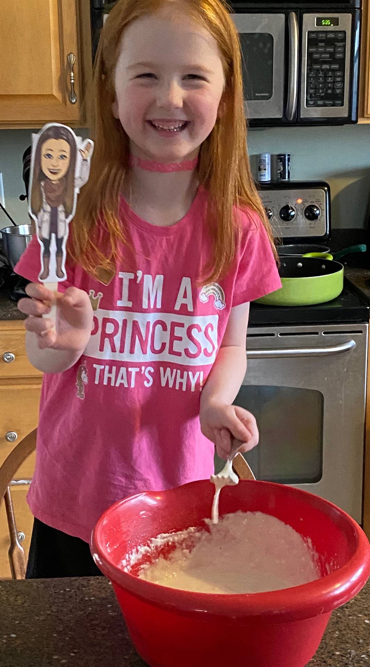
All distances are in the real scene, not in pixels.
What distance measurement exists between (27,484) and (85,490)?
1110 millimetres

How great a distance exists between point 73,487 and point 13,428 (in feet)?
3.39

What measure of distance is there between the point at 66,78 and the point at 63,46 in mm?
94

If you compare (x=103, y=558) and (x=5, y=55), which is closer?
(x=103, y=558)

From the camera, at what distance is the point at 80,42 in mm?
2062

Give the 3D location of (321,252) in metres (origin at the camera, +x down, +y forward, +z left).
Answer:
(-0.30, 2.39, -0.49)

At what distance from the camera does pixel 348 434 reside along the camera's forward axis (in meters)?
2.02

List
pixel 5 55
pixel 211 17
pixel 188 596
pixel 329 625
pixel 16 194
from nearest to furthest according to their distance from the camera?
pixel 188 596
pixel 329 625
pixel 211 17
pixel 5 55
pixel 16 194

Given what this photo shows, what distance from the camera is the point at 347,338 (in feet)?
6.34

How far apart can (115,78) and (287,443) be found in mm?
1430

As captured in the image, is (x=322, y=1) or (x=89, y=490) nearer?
(x=89, y=490)

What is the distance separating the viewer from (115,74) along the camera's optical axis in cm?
89

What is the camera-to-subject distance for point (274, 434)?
2.06m

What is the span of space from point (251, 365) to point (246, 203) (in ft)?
3.13

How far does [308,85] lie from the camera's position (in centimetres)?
210

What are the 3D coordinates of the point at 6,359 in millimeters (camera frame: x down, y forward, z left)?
(74, 1922, 520)

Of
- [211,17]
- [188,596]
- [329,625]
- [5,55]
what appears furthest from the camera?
[5,55]

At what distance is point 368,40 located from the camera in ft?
7.04

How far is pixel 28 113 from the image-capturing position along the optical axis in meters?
2.12

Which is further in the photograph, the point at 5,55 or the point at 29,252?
the point at 5,55

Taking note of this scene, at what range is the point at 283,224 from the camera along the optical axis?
94.7 inches

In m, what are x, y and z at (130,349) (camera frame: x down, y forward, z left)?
(0.02, 0.99, 0.08)

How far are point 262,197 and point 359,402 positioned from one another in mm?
840
